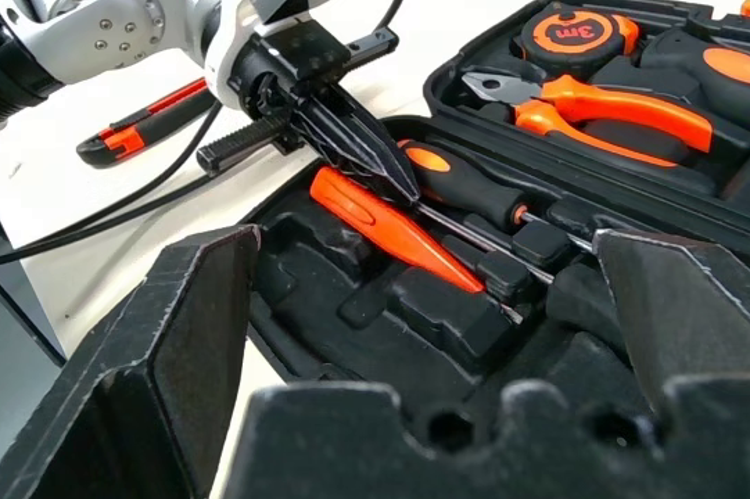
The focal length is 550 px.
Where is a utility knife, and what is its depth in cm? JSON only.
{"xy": [133, 136], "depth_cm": 39.9}
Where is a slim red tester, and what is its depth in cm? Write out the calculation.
Position in the image: (398, 239)
Edge pixels: (385, 253), (408, 218)
Apparent size = √((408 - 385)² + (253 - 218)²) = 42 px
Physical size ≈ 1.9 cm
Depth = focal length × physical size / apparent size = 550 × 1.9 / 42 = 24.9 cm
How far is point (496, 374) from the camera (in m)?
0.201
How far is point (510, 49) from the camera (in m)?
0.331
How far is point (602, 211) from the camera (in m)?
0.224
